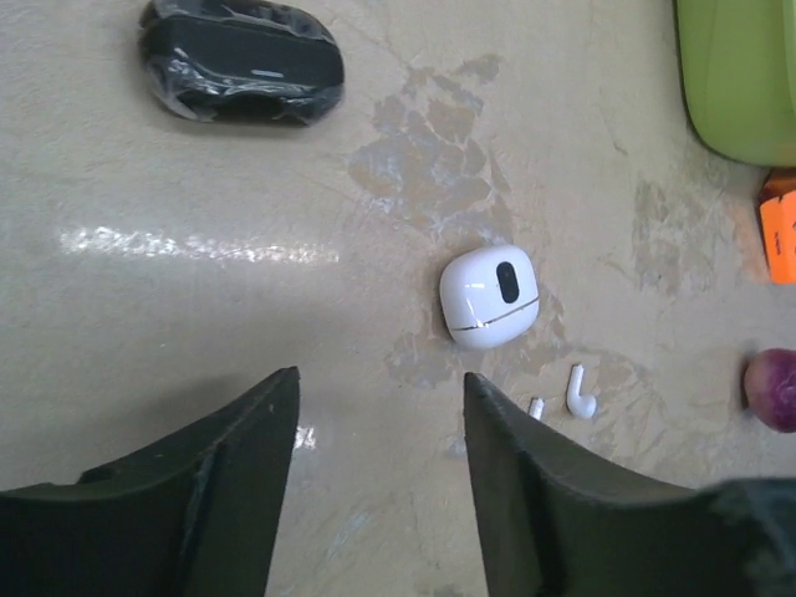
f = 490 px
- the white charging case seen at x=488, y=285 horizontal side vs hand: right
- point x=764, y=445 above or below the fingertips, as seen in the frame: below
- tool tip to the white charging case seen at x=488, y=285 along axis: 66 millimetres
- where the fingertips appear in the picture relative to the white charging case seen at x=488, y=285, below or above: below
